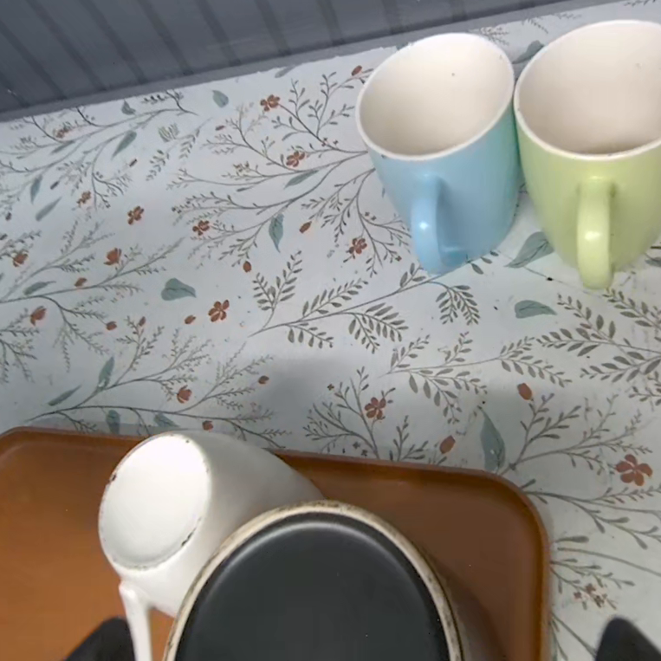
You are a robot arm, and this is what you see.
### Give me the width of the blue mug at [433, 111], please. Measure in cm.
6.9cm.

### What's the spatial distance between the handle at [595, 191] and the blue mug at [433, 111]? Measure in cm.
12.0cm.

